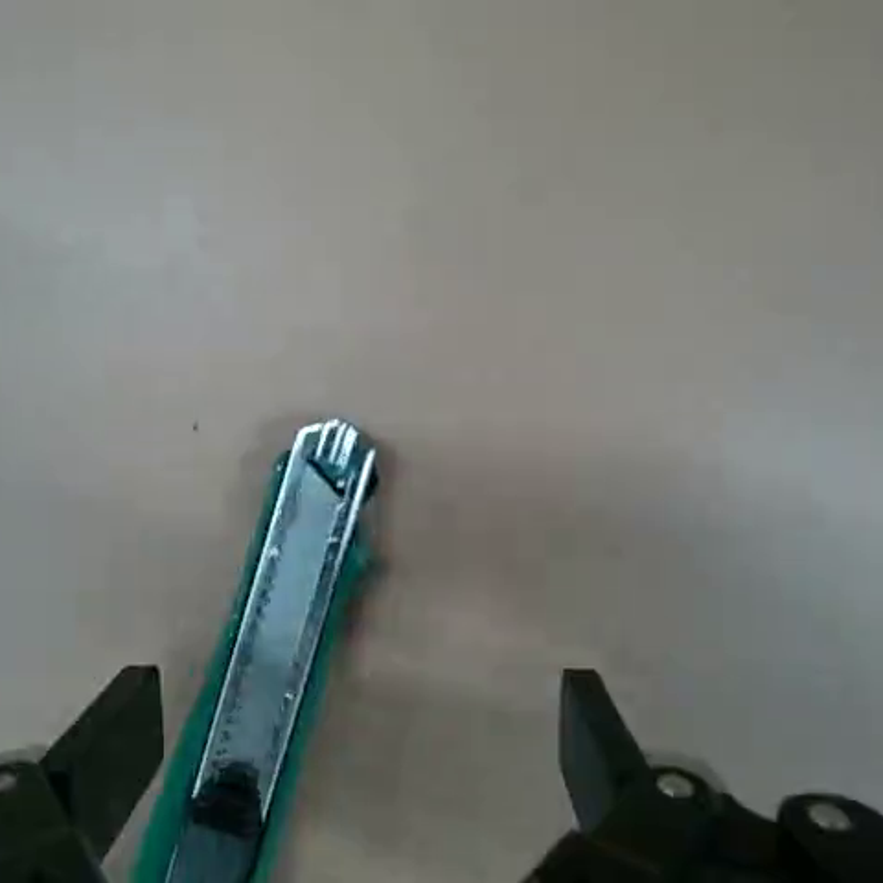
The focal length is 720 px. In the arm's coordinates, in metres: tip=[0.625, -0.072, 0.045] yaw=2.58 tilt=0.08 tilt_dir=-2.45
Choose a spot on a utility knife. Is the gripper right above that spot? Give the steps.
Utility knife: at (282, 635)
Spot straight below the gripper: (371, 627)
Offset right in the picture ≈ -0.023 m
Offset up in the picture ≈ 0.002 m
Picture right, in the arm's axes = (cos(yaw), sin(yaw)) = (cos(2.58), sin(2.58)) = (-0.846, 0.533)
Picture up, in the arm's axes = (-sin(yaw), cos(yaw)) = (-0.533, -0.846)
Move = offset right × picture right + offset up × picture up = -0.023 × (-0.846, 0.533) + 0.002 × (-0.533, -0.846) = (0.018, -0.014) m
New position = tip + move = (0.625, -0.072) + (0.018, -0.014) = (0.643, -0.086) m
Distance to move = √(0.018² + (-0.014)²) = 0.023 m
Lined up (within 0.02 m)? 0.023 ≥ 0.02, so no
